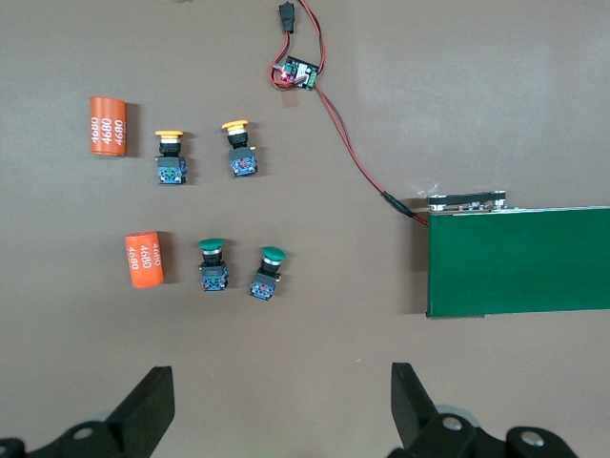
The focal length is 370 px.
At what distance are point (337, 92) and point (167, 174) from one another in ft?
0.923

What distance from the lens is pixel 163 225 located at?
0.589 metres

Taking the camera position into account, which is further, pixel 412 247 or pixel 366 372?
pixel 366 372

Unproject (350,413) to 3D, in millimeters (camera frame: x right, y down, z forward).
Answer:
(74, 315, 642)

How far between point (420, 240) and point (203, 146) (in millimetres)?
370

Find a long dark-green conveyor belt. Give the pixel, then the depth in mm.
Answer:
(519,262), 517 mm

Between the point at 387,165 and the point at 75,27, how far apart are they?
0.503 m

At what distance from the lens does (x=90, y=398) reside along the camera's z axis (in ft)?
2.098

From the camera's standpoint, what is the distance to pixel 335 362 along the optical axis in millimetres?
625

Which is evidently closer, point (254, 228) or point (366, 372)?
point (254, 228)

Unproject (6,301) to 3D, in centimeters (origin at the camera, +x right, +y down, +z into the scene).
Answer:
(-50.2, 11.4, 60.9)

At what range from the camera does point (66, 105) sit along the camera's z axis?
1.824 ft

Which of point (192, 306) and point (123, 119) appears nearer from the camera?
point (123, 119)

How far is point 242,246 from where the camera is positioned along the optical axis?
59.4cm

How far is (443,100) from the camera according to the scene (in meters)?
0.550

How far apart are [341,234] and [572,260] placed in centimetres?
32.9

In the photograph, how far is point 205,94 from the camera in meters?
0.552

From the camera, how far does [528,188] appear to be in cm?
57.1
